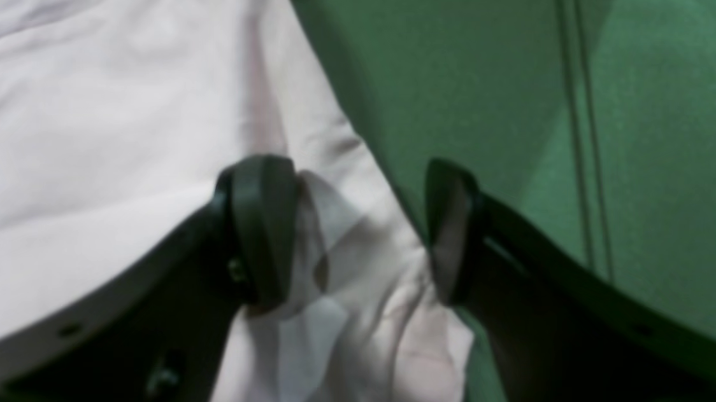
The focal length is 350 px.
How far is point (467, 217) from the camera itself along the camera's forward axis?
0.264ft

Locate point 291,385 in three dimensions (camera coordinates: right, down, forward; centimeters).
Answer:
(-2.0, 5.6, 10.4)

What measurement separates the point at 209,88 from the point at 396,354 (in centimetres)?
11.0

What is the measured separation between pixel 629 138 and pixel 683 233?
38mm

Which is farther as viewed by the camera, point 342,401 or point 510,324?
point 342,401

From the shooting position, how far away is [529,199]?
0.12 m

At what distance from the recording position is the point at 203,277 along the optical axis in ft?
0.25

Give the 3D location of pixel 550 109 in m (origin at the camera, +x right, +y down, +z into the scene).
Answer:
(0.071, -0.034, 0.130)

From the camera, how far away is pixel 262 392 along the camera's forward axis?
4.06 inches

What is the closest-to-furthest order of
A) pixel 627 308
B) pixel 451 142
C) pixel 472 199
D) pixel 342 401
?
pixel 627 308 < pixel 472 199 < pixel 342 401 < pixel 451 142

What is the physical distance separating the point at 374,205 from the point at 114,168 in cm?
8.9

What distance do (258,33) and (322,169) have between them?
0.06m

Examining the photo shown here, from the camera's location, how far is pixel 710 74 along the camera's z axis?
0.14 m

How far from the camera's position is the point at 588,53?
0.450ft

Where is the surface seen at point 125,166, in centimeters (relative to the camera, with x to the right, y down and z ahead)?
(-7.9, -1.2, 11.9)

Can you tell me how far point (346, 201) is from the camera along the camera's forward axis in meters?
0.12

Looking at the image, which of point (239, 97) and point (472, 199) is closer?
point (472, 199)

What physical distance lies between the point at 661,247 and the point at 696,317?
0.03 m

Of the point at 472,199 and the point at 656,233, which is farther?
the point at 656,233

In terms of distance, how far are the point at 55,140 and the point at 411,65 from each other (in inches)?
4.99

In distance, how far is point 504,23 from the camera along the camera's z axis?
0.450 ft

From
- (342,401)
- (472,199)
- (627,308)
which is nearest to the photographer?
(627,308)

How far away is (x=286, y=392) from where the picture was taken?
10.3 centimetres
